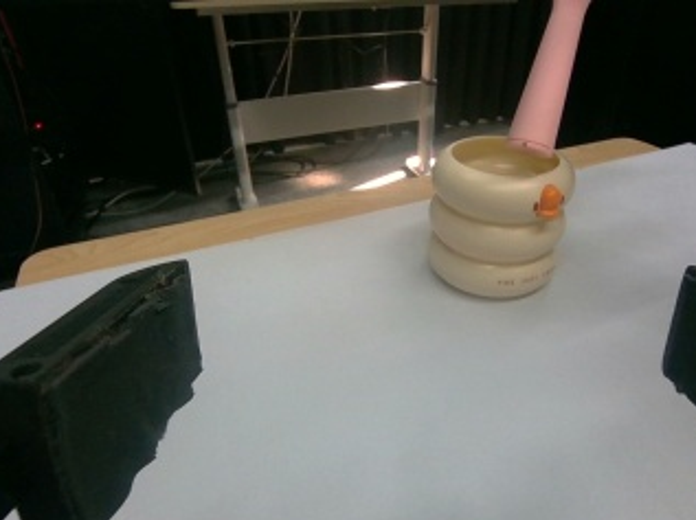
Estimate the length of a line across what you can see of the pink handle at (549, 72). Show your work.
True size ≈ 2.3 cm
Edges: (532, 68), (569, 77)
Size in the image = √((569 − 532)² + (77 − 68)²) = 38 px
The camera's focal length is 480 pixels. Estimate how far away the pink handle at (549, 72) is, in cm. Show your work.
Distance from the camera = focal length × true size / size in the image = 480 × 2.3 / 38 = 29.1 cm
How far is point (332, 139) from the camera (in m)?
2.340
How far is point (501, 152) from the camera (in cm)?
37.2
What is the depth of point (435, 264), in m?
0.373
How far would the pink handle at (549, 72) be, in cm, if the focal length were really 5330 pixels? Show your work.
Distance from the camera = focal length × true size / size in the image = 5330 × 2.3 / 38 = 322.6 cm
